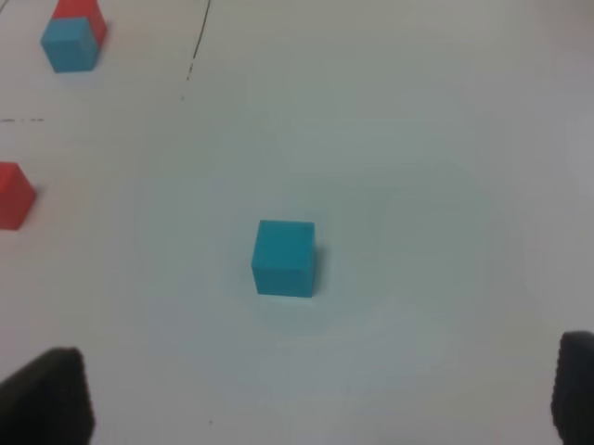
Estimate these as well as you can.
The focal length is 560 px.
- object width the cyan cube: 42 mm
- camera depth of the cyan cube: 385 mm
